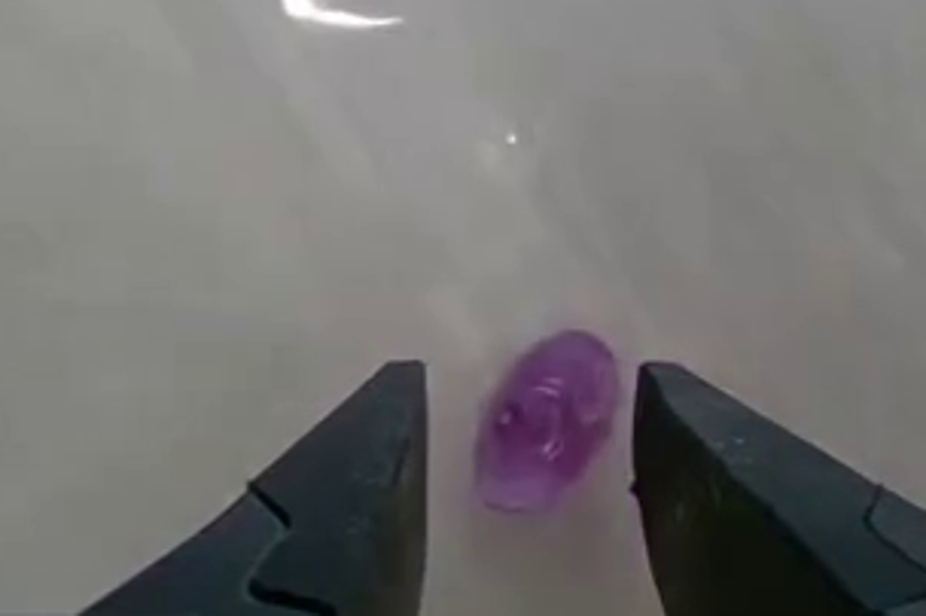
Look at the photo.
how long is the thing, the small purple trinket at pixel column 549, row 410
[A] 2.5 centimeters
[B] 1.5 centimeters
A
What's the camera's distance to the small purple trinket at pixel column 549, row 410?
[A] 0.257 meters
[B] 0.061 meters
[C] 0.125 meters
C
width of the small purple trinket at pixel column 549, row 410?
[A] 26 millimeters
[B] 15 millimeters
B
